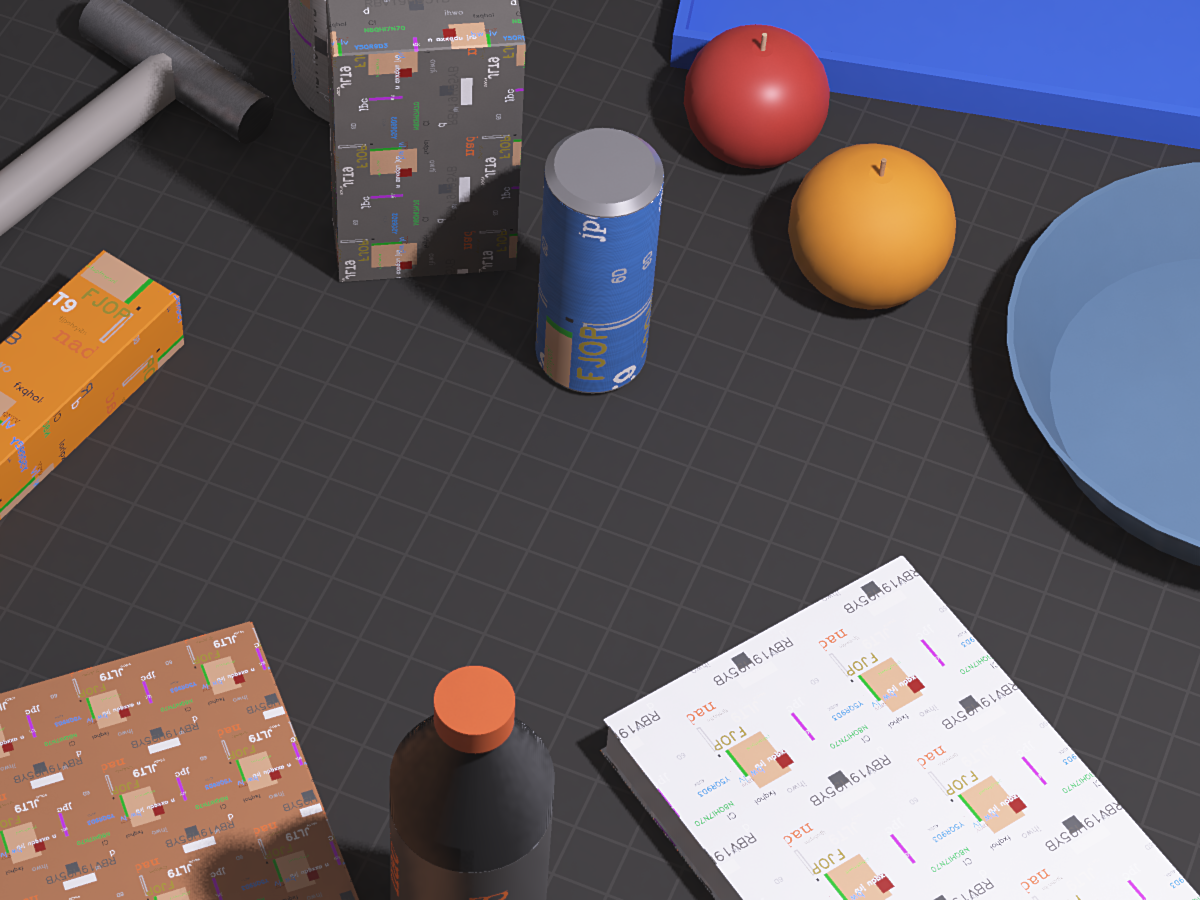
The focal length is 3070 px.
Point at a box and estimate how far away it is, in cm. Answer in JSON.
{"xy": [425, 135], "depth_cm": 141.0}
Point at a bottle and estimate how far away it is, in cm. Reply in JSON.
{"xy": [471, 798], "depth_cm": 114.8}
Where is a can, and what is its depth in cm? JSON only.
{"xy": [597, 258], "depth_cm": 136.9}
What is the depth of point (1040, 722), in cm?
132.4
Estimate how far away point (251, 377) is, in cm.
144.8
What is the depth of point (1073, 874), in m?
1.279
